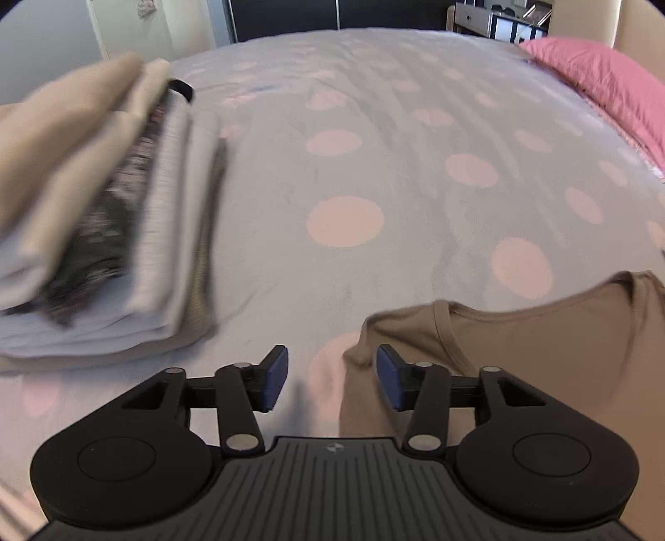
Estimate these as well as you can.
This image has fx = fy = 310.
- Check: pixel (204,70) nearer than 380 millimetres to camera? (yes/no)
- no
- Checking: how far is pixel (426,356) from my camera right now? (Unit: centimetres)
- Somewhere near 20.1 centimetres.
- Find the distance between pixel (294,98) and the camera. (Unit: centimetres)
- It's roughly 47.9 centimetres from the lens.
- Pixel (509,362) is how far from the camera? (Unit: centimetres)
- About 20.5 centimetres from the camera.
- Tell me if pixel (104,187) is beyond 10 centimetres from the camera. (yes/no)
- yes
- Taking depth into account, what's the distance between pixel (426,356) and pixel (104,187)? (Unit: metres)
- It comes to 0.244 metres.
